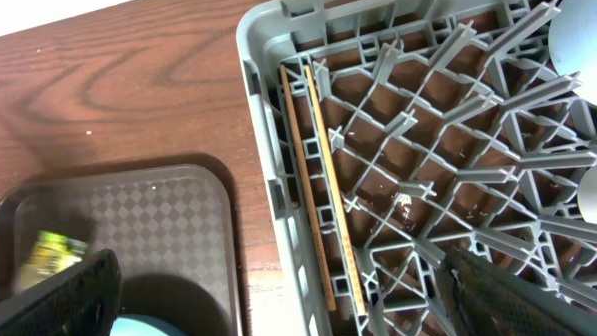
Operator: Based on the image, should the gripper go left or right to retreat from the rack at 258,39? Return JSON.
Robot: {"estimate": "right"}
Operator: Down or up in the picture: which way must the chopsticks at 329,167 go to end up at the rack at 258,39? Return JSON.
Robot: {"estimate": "up"}
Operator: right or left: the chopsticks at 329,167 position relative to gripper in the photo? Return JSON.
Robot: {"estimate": "right"}
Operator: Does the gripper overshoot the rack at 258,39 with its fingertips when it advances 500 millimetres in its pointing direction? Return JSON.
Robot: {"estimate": true}
